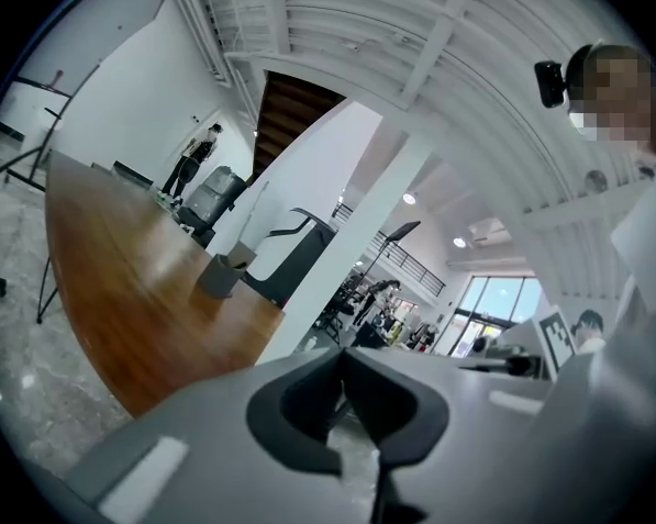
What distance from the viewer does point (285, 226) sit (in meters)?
1.559

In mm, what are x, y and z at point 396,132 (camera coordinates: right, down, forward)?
(1664, -3278, 3358)

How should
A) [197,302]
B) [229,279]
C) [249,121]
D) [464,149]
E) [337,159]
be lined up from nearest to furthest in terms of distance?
1. [197,302]
2. [229,279]
3. [464,149]
4. [337,159]
5. [249,121]

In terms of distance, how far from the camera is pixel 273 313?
588 mm

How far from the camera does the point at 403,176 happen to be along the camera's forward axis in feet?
3.620

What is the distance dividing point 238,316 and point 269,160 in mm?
3032

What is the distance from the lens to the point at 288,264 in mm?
1472

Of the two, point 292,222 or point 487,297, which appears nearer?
point 292,222

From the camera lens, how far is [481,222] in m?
4.459

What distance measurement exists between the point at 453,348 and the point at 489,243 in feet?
14.075

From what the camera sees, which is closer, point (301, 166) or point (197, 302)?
point (197, 302)

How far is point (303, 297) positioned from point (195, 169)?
10.993ft

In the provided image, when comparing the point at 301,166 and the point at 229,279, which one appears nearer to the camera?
the point at 229,279

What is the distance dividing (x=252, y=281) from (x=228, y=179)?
5.757 ft

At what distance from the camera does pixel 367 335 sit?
1042mm

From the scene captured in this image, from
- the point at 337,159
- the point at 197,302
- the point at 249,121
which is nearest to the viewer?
the point at 197,302

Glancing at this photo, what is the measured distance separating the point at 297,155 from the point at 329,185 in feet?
4.938

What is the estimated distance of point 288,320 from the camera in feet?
3.359

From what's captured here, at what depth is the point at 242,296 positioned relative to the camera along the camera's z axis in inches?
21.56

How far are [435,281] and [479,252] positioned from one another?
234.5cm

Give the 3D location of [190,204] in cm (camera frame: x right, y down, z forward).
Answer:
(-206.1, -86.0, 204.1)

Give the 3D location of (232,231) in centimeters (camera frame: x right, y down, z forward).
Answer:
(-80.8, -26.1, 129.5)

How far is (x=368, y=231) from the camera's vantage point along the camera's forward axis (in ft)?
3.517
